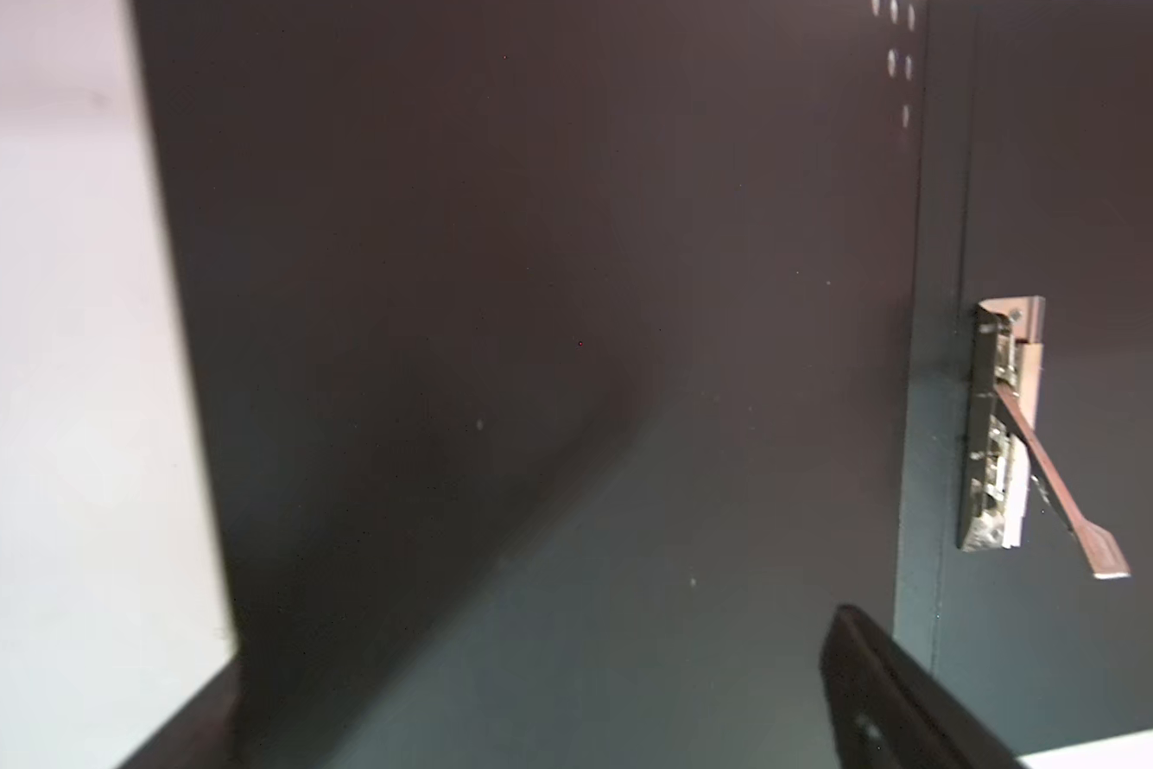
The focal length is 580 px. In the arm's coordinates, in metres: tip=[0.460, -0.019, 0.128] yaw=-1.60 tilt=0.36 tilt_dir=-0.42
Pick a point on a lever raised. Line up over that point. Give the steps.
Lever raised: pixel (1053, 473)
Where the gripper would land: (506, 428)
Offset right in the picture: about 0.213 m
Offset up in the picture: about -0.023 m
Picture right, in the arm's axes = (cos(yaw), sin(yaw)) = (cos(-1.60), sin(-1.60)) = (-0.029, -1.000)
Picture up, in the arm's axes = (-sin(yaw), cos(yaw)) = (1.000, -0.029)
Move = offset right * picture right + offset up * picture up = 0.213 * (-0.029, -1.000) + (-0.023) * (1.000, -0.029) = (-0.029, -0.212) m
Goal = tip + move = (0.460, -0.019) + (-0.029, -0.212) = (0.431, -0.231) m
Distance to move = sqrt((-0.029)^2 + (-0.212)^2) = 0.214 m
Lined up before the move (within 0.02 m)? 0.214 >= 0.02, so no
